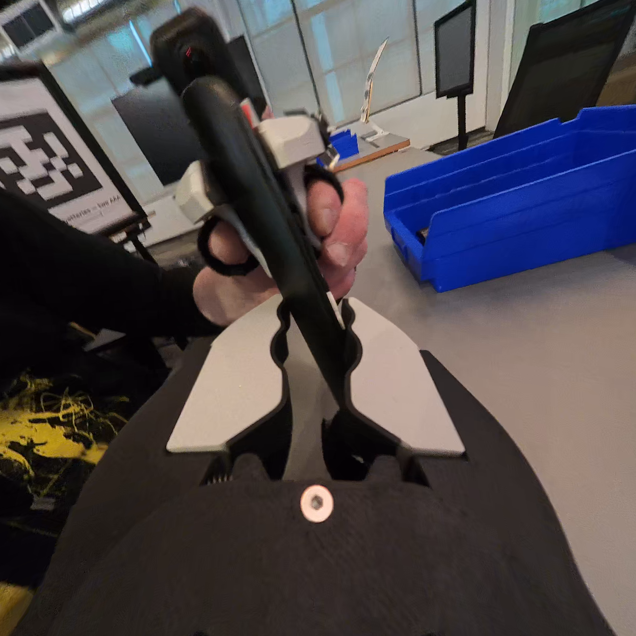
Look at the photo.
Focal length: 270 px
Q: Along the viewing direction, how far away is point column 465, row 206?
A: From the lens, point column 465, row 206 is about 9.7 in away.
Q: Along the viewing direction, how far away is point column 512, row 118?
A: From the lens, point column 512, row 118 is about 42.8 in away.
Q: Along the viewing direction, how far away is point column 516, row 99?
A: From the lens, point column 516, row 99 is about 42.2 in away.
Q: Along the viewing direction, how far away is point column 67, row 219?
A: From the lens, point column 67, row 219 is about 22.6 in away.
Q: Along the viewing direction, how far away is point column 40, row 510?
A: From the lens, point column 40, row 510 is about 8.5 in away.
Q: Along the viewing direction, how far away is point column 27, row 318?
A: From the lens, point column 27, row 318 is about 10.7 in away.
